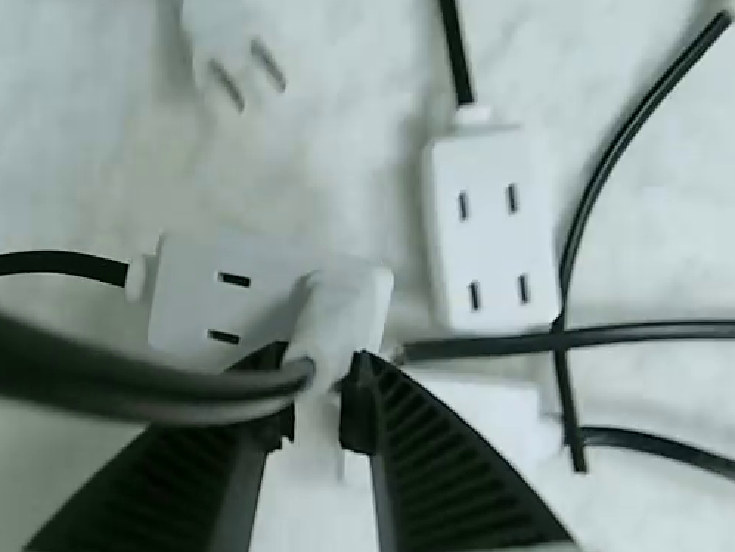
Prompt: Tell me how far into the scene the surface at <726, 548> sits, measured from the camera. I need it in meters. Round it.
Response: 0.19 meters.

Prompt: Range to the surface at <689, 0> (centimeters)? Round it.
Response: 18 centimeters.

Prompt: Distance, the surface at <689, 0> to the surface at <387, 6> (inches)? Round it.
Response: 3 inches.

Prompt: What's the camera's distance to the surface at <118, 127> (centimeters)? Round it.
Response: 20 centimeters.

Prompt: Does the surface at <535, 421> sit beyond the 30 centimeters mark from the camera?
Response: No.

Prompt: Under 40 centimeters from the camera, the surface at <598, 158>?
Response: Yes.

